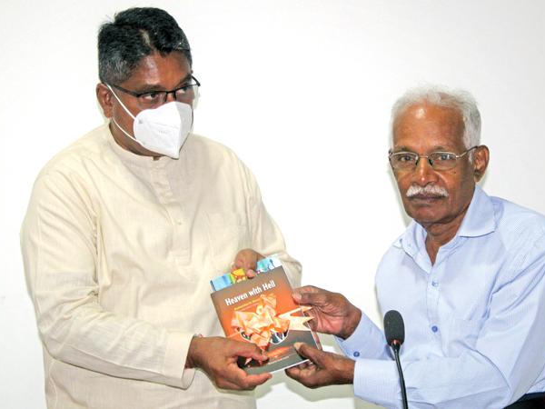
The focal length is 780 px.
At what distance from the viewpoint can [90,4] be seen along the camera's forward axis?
3.76 metres

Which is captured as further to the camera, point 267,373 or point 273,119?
point 273,119

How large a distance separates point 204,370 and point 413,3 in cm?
229

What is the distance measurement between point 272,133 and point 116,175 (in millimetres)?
1297

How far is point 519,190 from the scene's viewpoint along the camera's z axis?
13.3ft

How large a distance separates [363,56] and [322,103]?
1.05 feet

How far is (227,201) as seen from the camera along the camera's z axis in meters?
2.93

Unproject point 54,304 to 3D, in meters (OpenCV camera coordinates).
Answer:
(-0.71, 0.33, 2.56)

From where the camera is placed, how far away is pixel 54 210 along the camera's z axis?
2.61m

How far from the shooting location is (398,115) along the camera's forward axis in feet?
8.72

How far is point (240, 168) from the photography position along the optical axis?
307 cm

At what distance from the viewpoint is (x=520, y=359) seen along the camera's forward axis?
7.85ft

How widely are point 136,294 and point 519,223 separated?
4.29 ft

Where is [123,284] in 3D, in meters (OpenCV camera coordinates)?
(-0.50, 0.27, 2.66)

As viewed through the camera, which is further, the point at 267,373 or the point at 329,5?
the point at 329,5

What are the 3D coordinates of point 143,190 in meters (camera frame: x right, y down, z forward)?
(-0.46, -0.05, 2.77)

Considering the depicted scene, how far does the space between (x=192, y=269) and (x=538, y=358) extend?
119 cm

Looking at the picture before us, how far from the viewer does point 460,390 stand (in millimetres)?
2438

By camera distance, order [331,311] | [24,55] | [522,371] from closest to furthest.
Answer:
[522,371], [331,311], [24,55]

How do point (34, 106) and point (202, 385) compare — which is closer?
point (202, 385)

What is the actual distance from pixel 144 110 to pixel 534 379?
1578 mm

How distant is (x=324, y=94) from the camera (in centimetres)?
391

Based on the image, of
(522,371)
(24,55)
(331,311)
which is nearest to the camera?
(522,371)
